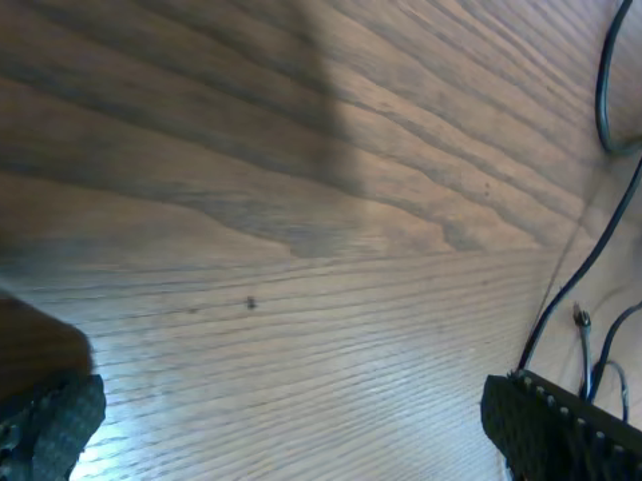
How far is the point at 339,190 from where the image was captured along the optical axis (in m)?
0.137

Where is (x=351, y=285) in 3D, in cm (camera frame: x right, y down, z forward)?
(1.0, 1.5, 15.0)

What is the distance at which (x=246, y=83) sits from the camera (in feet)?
0.349

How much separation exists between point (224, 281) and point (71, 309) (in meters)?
0.038

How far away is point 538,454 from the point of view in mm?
82

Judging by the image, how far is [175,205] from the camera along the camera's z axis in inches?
3.97

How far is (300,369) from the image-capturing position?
0.143 meters

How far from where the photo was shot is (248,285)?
4.74 inches

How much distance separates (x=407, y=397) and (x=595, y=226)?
21.3 cm

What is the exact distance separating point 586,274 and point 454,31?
0.246m

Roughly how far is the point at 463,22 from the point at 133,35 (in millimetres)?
123

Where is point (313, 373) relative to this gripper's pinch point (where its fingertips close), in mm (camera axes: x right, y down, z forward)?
(4, 11, 53)

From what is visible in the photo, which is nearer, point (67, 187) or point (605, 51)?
point (67, 187)

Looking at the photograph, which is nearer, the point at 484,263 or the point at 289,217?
the point at 289,217

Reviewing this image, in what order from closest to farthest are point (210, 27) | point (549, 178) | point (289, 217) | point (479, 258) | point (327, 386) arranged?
point (210, 27) → point (289, 217) → point (327, 386) → point (479, 258) → point (549, 178)

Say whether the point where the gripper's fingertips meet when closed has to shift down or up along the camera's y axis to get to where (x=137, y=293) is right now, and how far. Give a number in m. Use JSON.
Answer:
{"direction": "up", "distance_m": 0.021}

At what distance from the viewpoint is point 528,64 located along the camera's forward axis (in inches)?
7.92

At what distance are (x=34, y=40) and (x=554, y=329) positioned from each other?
12.96 inches

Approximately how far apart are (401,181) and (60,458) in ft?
0.416

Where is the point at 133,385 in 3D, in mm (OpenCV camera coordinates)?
(-46, 36, 103)

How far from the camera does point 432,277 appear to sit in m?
0.185

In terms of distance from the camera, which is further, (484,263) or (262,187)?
(484,263)

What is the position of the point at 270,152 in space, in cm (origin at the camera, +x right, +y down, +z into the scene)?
(-1.4, -2.3, 11.6)

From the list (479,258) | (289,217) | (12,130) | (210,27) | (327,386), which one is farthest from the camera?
(479,258)

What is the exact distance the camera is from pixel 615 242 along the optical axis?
36.0 centimetres

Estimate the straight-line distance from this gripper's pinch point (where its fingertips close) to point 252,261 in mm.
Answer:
39

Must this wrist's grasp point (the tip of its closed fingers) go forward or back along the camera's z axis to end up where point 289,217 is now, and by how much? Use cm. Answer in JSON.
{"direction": "forward", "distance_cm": 3.0}
